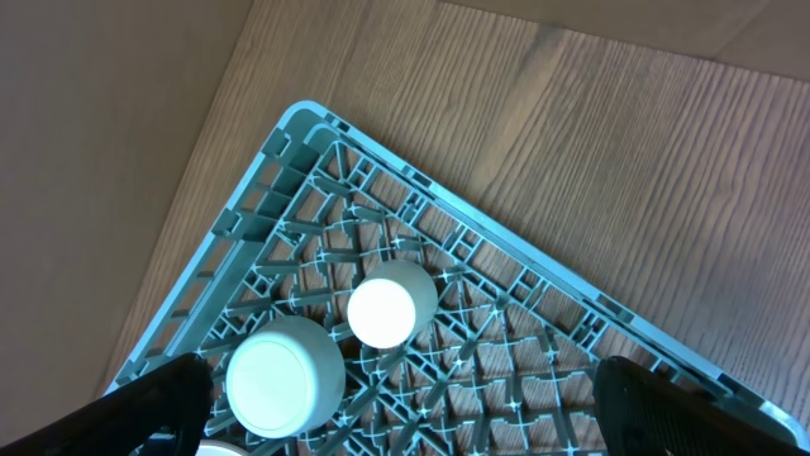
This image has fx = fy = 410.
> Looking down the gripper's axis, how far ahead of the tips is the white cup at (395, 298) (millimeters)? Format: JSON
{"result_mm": 204}
